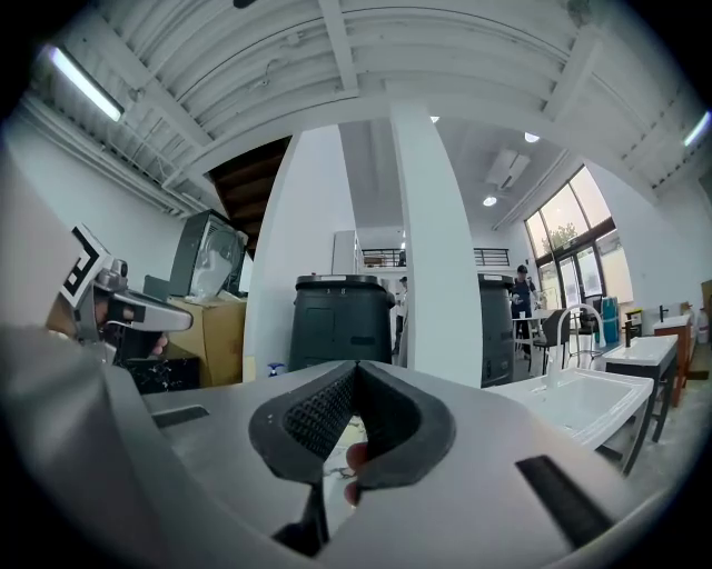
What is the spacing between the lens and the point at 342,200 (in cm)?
257.4

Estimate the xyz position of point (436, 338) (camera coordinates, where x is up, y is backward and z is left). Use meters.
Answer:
(-0.172, -0.454, -0.233)

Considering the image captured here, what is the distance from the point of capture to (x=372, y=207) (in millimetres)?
5795

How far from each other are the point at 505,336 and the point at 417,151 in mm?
1029

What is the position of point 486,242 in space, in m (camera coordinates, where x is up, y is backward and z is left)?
(1.468, -5.550, -5.054)

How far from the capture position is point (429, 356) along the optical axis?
17.55 inches

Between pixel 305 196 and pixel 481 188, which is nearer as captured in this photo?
pixel 305 196

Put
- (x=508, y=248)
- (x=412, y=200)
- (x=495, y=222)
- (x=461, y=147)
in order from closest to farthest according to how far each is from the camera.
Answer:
1. (x=412, y=200)
2. (x=461, y=147)
3. (x=508, y=248)
4. (x=495, y=222)

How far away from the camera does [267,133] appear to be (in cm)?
114.8

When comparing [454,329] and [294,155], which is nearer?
[454,329]

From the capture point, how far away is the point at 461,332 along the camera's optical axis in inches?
17.48

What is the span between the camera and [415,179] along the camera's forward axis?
0.582 metres

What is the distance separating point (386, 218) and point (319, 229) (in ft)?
16.969

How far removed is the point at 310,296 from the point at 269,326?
0.325 m

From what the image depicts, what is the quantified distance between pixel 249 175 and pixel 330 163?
3.431ft

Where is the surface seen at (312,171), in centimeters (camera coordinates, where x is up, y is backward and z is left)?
(105.7, -143.8, 44.0)

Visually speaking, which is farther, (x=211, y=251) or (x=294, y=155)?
(x=211, y=251)

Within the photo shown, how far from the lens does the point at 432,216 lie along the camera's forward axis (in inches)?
21.21

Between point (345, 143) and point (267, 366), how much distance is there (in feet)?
17.510

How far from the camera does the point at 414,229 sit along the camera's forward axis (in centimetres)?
54.0

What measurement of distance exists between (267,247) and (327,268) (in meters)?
1.013

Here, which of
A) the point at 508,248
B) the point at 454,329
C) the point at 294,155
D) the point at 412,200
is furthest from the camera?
the point at 508,248

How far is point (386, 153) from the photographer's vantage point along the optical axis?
3993mm
